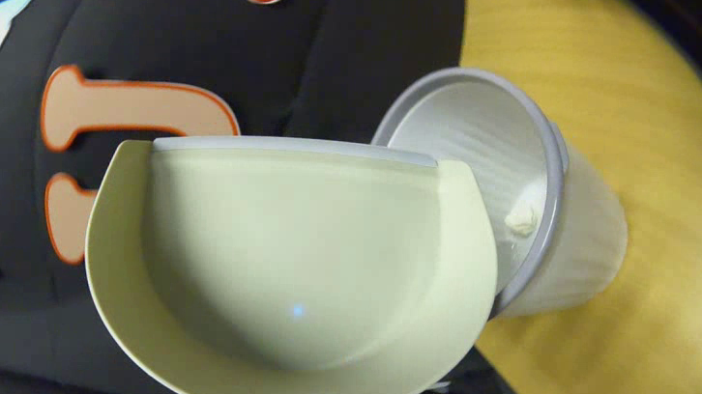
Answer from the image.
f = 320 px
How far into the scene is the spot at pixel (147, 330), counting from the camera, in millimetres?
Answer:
I'd say 106 millimetres.
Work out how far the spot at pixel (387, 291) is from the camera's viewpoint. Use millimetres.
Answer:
Close to 161 millimetres.
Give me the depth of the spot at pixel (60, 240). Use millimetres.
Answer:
Depth: 324 millimetres.
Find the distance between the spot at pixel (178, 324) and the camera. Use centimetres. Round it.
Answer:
13 centimetres.
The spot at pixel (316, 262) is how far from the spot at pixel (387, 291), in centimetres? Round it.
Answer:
They're about 4 centimetres apart.
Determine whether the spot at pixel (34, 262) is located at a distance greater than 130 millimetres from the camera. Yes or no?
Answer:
Yes.
